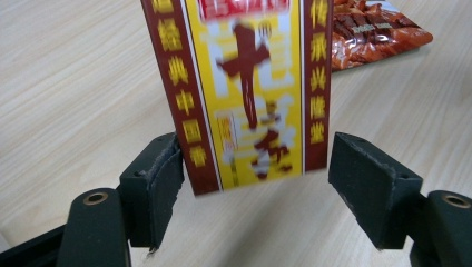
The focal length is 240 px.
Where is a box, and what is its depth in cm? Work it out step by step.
Position in the image: (243, 50)
Edges: (167, 97), (328, 97)
Span in pixels = 328 - 167 = 161 px
Real span: about 5.1 cm
Depth = focal length * real span / span in pixels = 240 * 5.1 / 161 = 7.6 cm
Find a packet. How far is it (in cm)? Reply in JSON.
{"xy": [375, 33], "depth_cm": 21.8}
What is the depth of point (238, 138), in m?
0.080
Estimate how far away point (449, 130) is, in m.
0.175
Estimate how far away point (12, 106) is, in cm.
21.3
